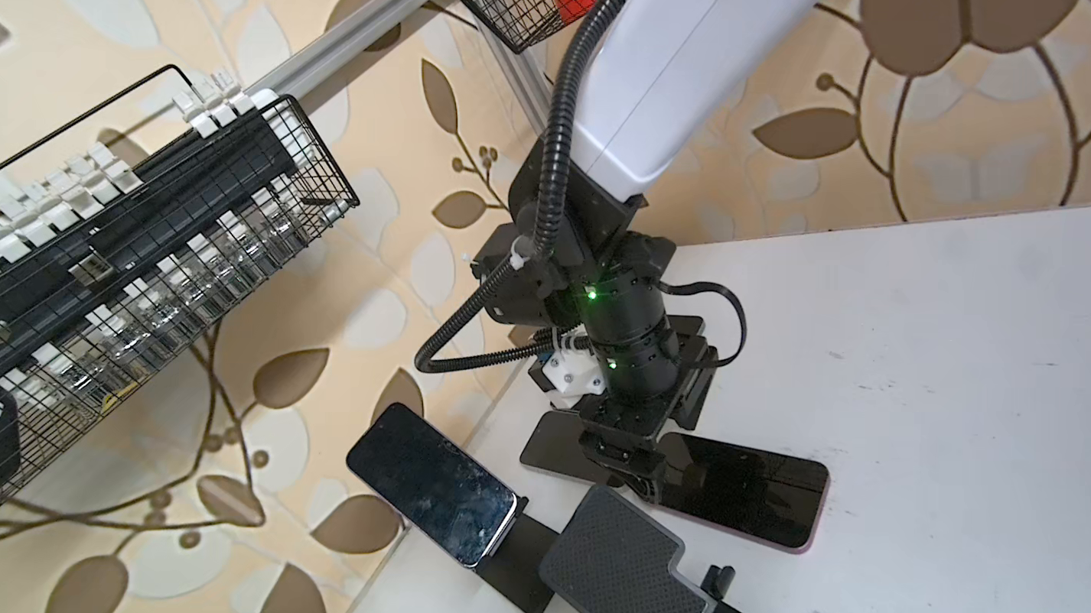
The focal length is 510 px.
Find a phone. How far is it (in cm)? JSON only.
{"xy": [405, 460], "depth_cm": 44.7}
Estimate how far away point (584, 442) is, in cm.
39.7
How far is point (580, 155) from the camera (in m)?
0.24
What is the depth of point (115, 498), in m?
0.45
